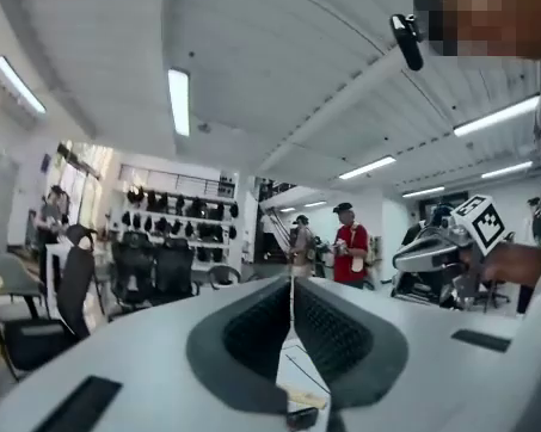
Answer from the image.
Input: Would you say the spot at (213, 205) or the spot at (350, 191) is farther from the camera?
a: the spot at (213, 205)
b: the spot at (350, 191)
Output: b
Input: Which is further into the scene, the spot at (252, 150) or the spot at (184, 234)?
a: the spot at (184, 234)
b: the spot at (252, 150)
Output: b
Input: Less than 2 m from the camera: is that where the spot at (221, 240) is?
a: Yes
b: No
Output: b
Input: the depth at the spot at (167, 248)?
a: 3.26 m
b: 1.15 m
c: 2.30 m
d: 1.62 m
Output: c
Input: How far away from the viewer does the spot at (211, 228) sit?
a: 3.29 m
b: 10.23 m
c: 5.80 m
d: 1.86 m
Output: a
Input: Q: distance between the spot at (184, 234) and the spot at (252, 150)?
a: 1.23 m
b: 5.92 m
c: 3.50 m
d: 2.08 m
Output: d
Input: How far would I have to move to get from the spot at (211, 228) to the spot at (221, 240) in a straight line?
a: 0.08 m
b: 0.05 m
c: 0.15 m
d: 0.28 m
Output: d
